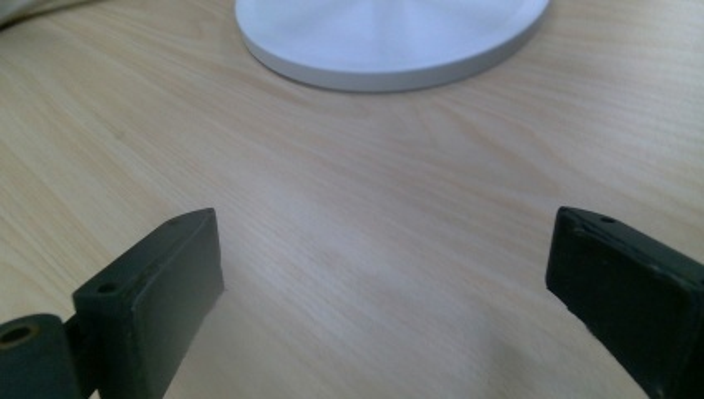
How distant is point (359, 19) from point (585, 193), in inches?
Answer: 6.2 in.
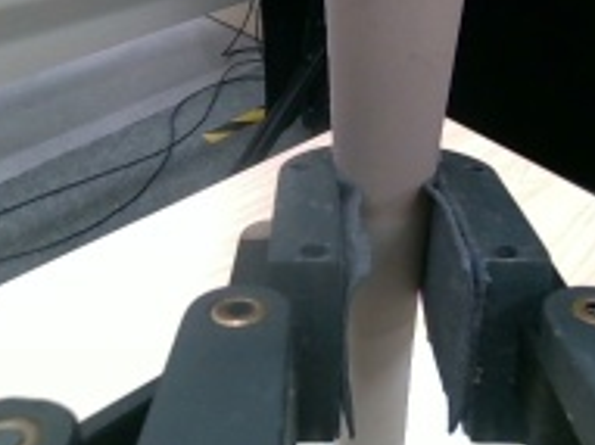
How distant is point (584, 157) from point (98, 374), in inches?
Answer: 40.6 in.
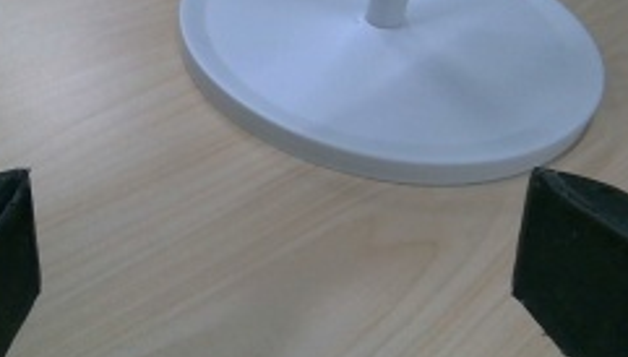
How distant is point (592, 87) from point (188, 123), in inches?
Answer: 7.3 in.
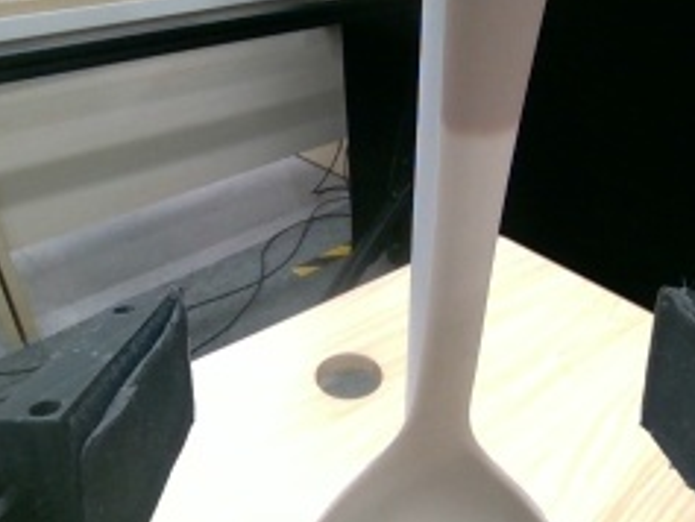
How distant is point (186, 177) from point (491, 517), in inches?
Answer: 63.4 in.
